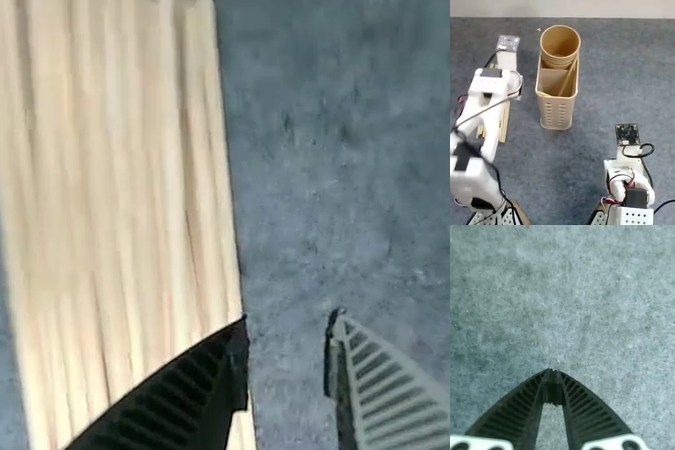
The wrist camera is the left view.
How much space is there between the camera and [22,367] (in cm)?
16.8

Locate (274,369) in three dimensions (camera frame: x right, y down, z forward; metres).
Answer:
(0.014, 0.042, 0.164)

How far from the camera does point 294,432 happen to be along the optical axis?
0.164 m

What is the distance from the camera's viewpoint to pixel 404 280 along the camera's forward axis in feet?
0.520

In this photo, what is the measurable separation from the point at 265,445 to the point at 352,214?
0.072 meters

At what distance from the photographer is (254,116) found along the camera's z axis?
0.163 meters

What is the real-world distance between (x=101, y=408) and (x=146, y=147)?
0.074m

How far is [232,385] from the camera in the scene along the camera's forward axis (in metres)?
0.118

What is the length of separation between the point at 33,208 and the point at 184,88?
0.054 meters

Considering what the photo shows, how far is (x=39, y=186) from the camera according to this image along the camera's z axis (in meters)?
0.166

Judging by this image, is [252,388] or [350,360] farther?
[252,388]

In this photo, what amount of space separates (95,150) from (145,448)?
0.299 ft

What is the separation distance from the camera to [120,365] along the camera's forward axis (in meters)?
0.161

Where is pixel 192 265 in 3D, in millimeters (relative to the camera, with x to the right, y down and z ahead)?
(-9, 11, 158)

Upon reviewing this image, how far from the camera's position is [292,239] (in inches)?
6.40

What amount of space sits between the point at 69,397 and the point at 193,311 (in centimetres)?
4.3

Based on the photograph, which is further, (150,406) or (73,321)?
(73,321)

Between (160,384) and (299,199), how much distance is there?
0.245 ft

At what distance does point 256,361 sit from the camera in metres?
0.165

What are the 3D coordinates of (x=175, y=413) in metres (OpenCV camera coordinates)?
(-0.009, 0.033, 0.099)
